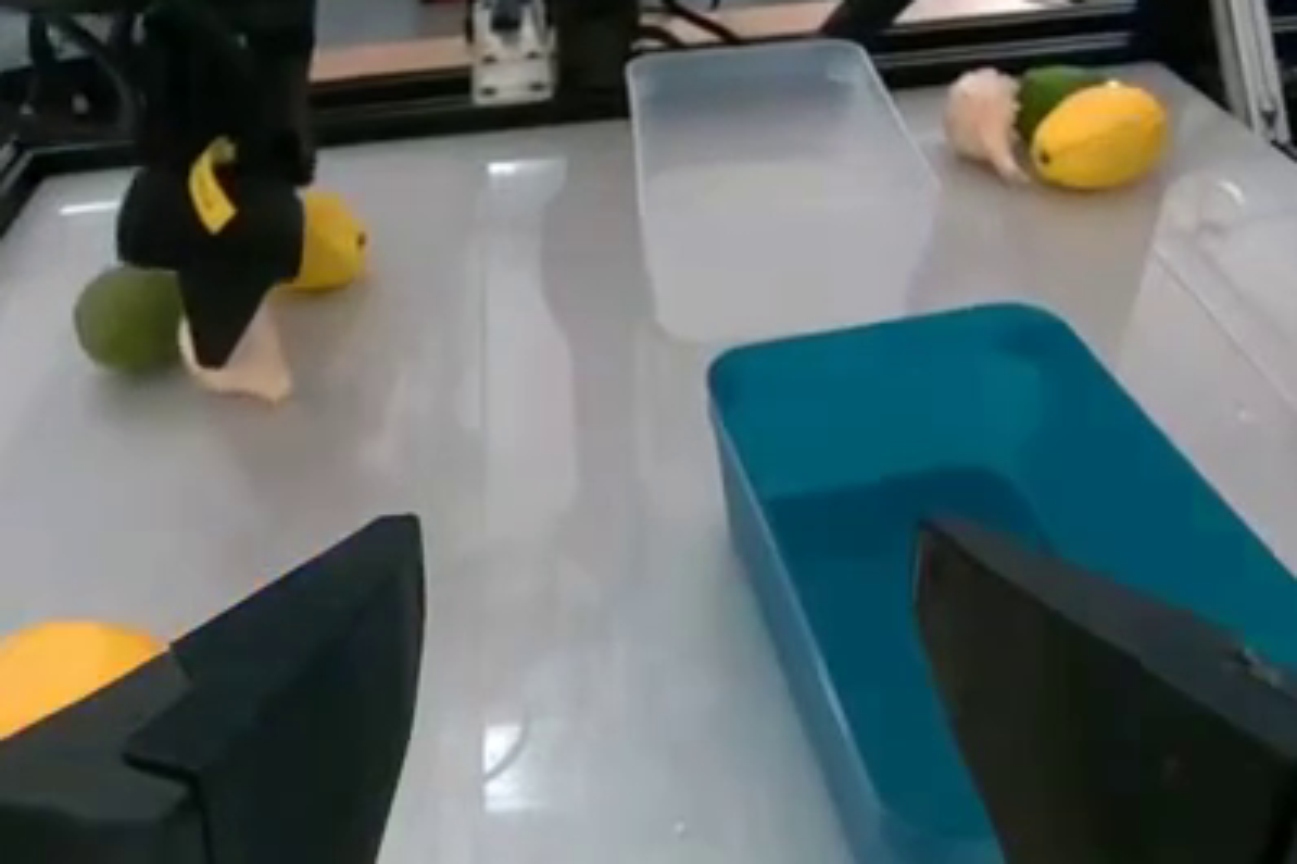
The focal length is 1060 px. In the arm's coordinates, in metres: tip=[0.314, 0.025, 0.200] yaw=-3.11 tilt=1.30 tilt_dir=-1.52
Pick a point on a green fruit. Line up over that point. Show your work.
Green fruit: pixel (128, 308)
Going straight down, the gripper lands: below the picture
Error right in the picture ≈ -0.228 m
Error up in the picture ≈ 0.335 m
Picture right, in the arm's axes = (cos(yaw), sin(yaw)) = (cos(-3.11), sin(-3.11)) = (-1.000, -0.032)
Picture up, in the arm's axes = (-sin(yaw), cos(yaw)) = (0.032, -1.000)
Move = error right * picture right + error up * picture up = -0.228 * (-1.000, -0.032) + 0.335 * (0.032, -1.000) = (0.239, -0.328) m
New position = tip + move = (0.314, 0.025) + (0.239, -0.328) = (0.553, -0.303) m
Distance to move = sqrt(0.239^2 + (-0.328)^2) = 0.406 m
Lined up before the move (within 0.02 m)? 0.406 >= 0.02, so no
